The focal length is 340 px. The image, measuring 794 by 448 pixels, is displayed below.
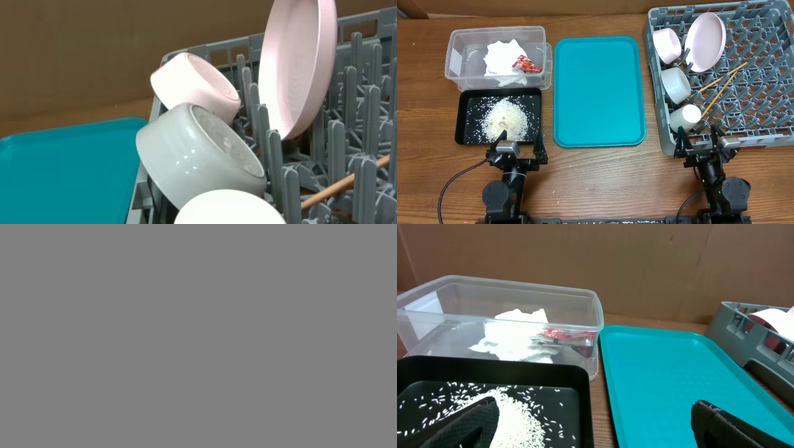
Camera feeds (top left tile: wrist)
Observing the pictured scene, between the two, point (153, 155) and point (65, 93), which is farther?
point (65, 93)

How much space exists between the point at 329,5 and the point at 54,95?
55.0cm

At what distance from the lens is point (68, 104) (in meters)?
0.669

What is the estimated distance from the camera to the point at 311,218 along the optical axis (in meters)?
0.301

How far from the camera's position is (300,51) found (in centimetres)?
38.4

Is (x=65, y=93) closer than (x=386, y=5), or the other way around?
(x=386, y=5)

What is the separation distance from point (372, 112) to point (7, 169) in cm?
50.2

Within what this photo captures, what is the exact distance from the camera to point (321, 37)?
289 mm

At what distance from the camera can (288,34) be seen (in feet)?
1.339

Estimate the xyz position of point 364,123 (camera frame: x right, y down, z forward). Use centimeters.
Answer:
(16.7, 1.1, 36.1)

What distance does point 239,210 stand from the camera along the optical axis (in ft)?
0.563

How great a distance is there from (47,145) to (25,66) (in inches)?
7.61

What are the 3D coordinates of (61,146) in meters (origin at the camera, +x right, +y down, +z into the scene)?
(-0.229, 0.057, 0.537)

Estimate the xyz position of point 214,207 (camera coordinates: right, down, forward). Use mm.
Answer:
(7, 49, 174)

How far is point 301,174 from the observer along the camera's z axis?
353 millimetres

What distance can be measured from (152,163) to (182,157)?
24 millimetres

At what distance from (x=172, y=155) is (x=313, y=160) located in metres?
0.192

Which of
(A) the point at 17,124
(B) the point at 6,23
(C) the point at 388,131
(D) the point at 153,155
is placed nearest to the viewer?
(D) the point at 153,155

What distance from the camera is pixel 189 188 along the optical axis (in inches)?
9.37

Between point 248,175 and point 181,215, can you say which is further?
point 248,175

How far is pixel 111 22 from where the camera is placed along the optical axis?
58.4cm

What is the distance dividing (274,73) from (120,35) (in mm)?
303

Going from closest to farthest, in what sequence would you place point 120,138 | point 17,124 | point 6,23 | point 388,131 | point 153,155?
1. point 153,155
2. point 388,131
3. point 120,138
4. point 6,23
5. point 17,124
